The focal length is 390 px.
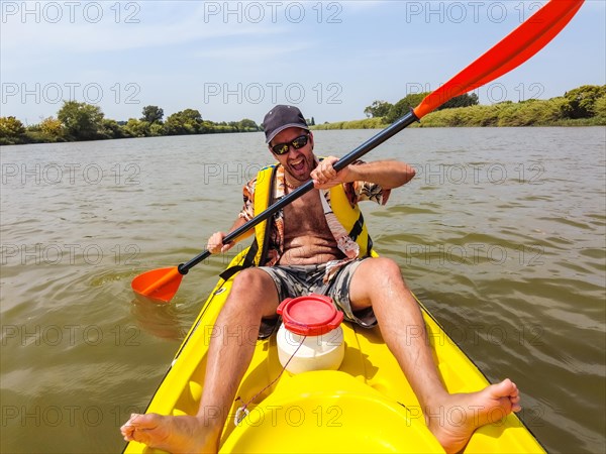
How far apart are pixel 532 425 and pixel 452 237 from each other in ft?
9.93

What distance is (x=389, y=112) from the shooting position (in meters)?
47.6

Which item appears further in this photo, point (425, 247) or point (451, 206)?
point (451, 206)

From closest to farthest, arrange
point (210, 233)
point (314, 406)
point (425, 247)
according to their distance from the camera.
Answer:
point (314, 406) < point (425, 247) < point (210, 233)

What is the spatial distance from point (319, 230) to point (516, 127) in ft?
101

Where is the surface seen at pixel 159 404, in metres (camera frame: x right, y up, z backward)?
(-0.59, -0.73, -1.60)

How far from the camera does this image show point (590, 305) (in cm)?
316

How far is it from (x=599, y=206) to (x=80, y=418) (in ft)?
22.7

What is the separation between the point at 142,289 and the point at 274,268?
201 cm

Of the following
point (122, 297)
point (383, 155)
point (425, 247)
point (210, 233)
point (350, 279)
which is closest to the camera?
point (350, 279)

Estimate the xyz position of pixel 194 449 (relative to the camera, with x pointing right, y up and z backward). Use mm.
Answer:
(-373, -766, -1338)

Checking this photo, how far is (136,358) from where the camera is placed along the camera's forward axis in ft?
9.50

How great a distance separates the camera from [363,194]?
2410 mm

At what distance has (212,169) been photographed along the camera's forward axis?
1193 centimetres

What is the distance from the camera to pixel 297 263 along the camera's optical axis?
95.3 inches

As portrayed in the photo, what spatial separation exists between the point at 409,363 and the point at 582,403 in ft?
4.58

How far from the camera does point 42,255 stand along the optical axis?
192 inches

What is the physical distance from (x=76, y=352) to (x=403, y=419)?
2698 millimetres

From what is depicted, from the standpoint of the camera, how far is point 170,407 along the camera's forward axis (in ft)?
5.19

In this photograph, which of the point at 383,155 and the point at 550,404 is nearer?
the point at 550,404

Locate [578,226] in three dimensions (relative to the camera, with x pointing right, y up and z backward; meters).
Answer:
(3.52, 0.01, -4.97)

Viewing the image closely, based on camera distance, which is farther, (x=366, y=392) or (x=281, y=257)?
(x=281, y=257)

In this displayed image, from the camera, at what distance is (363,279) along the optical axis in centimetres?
196
